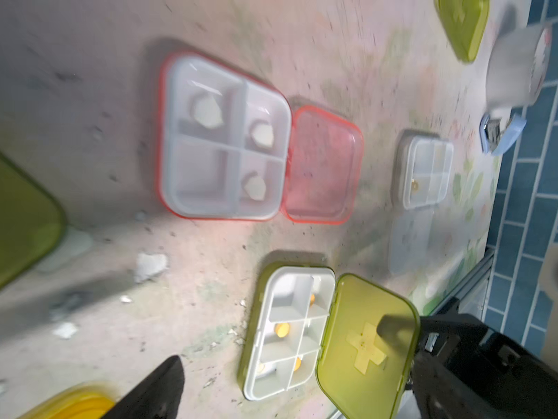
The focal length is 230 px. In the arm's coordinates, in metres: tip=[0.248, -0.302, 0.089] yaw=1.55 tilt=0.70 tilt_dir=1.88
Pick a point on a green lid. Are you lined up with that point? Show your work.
Green lid: at (366, 377)
Spot straight below the gripper: (226, 284)
Gap right in the picture ≈ 0.078 m
Gap up in the picture ≈ -0.073 m
Picture right, in the arm's axes = (cos(yaw), sin(yaw)) = (cos(1.55), sin(1.55)) = (0.021, 1.000)
Picture up, in the arm's axes = (-sin(yaw), cos(yaw)) = (-1.000, 0.021)
Move = gap right × picture right + gap up × picture up = 0.078 × (0.021, 1.000) + (-0.073) × (-1.000, 0.021) = (0.075, 0.076) m
Target = tip + move = (0.248, -0.302) + (0.075, 0.076) = (0.323, -0.226) m
Length of the move = √(0.075² + 0.076²) = 0.107 m
Lined up (within 0.02 m)? 0.107 ≥ 0.02, so no
